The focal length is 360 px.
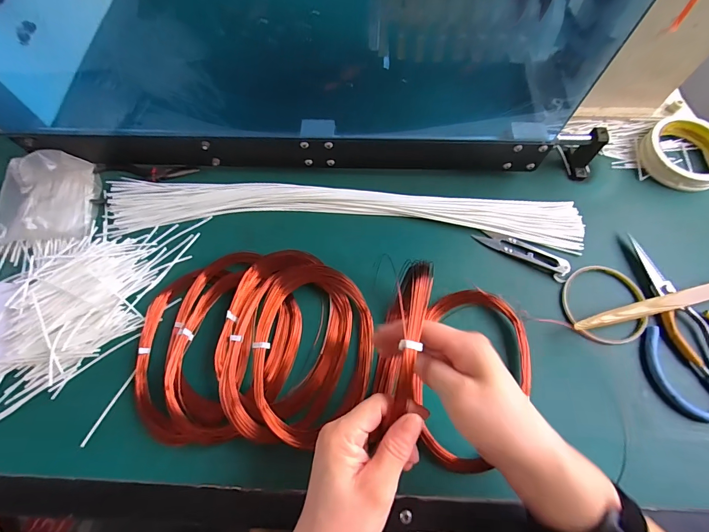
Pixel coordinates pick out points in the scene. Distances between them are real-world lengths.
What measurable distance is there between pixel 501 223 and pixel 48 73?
62.9 centimetres

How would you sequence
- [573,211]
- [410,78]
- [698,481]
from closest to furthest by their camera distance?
[698,481], [573,211], [410,78]

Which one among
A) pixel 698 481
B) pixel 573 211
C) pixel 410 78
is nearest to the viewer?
pixel 698 481

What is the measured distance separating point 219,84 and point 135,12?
8.67 inches

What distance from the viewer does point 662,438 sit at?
0.323 metres

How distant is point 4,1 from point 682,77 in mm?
791

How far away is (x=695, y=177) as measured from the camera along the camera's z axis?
0.412 m

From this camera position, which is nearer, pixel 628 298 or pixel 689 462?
pixel 689 462

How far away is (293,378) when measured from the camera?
345mm

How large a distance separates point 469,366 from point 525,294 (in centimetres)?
18.3

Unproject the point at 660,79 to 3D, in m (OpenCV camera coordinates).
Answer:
(0.352, -0.215, 0.413)

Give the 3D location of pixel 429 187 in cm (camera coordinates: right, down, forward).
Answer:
(10.1, -10.6, 48.2)

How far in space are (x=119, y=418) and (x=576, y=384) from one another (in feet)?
1.437

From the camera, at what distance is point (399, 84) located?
1.678 ft

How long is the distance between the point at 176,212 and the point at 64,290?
0.137m

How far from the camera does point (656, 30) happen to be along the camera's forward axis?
368 mm

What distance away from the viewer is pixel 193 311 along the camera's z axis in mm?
362

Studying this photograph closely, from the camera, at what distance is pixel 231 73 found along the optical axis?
0.489 m

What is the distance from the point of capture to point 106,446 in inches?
13.14

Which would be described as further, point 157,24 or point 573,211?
point 157,24

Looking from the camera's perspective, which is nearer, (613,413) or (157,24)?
(613,413)

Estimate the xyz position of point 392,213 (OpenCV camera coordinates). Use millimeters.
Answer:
(45, -62, 426)

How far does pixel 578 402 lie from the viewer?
34.2cm
